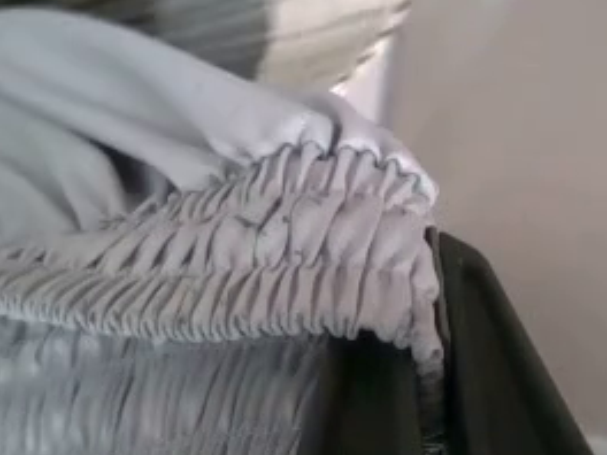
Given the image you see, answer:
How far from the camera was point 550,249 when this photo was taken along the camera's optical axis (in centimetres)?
105.6

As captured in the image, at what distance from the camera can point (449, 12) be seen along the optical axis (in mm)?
1278

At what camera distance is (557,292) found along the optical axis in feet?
3.38

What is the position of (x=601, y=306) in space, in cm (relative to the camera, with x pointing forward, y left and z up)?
(98.6, -40.7, -10.8)

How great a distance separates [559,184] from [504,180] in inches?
3.49

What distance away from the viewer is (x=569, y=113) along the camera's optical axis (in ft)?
3.59

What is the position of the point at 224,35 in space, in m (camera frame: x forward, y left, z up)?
(0.770, 0.077, 0.191)

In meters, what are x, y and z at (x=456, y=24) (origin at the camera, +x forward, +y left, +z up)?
(1.263, -0.260, 0.340)

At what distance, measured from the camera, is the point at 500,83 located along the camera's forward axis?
3.881ft

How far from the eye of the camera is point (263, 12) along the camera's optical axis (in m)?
0.74

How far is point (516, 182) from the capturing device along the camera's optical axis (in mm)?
1119

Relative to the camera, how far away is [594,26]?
1.11 meters

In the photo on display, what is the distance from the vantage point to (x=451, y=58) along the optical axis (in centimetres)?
125.1
